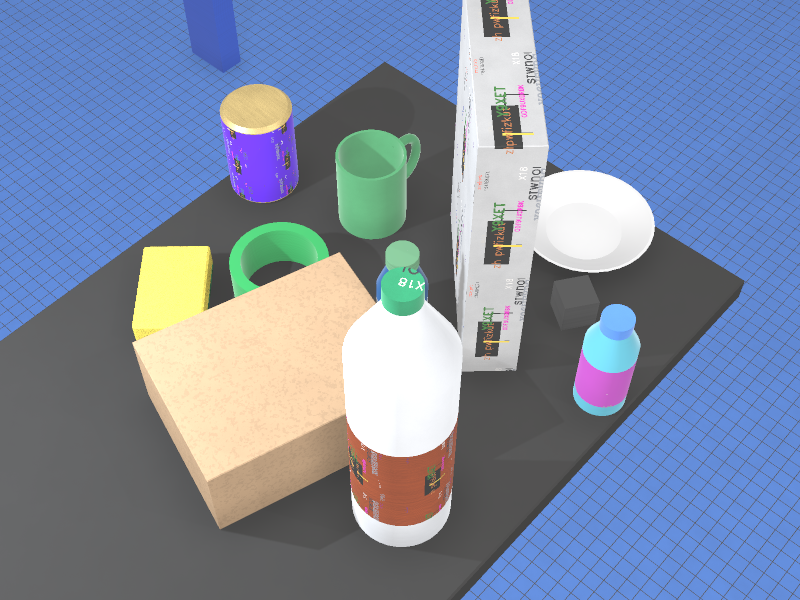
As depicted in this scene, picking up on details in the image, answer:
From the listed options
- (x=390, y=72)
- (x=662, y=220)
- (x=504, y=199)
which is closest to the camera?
(x=504, y=199)

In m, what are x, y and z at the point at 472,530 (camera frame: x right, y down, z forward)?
(0.063, 0.202, 1.004)

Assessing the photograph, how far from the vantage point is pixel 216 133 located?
263.4 centimetres

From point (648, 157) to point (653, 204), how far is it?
14.3 cm

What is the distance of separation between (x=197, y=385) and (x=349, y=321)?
0.147 metres

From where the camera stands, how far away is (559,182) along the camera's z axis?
4.055ft

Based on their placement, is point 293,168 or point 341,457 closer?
point 341,457

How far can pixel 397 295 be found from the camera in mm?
769

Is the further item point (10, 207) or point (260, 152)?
point (10, 207)

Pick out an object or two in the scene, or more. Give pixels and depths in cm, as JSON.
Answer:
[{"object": "sponge", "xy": [171, 287], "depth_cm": 112.9}]

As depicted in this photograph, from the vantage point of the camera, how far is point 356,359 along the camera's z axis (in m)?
0.816

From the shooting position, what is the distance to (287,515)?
101.3 centimetres

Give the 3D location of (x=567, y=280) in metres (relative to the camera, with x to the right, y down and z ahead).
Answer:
(0.165, -0.019, 1.130)

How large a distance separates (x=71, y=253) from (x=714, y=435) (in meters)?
1.353

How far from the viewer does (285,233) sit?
3.792 feet

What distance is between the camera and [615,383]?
3.390 feet

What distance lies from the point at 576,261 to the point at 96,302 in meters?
0.489

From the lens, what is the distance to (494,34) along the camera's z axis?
946 millimetres
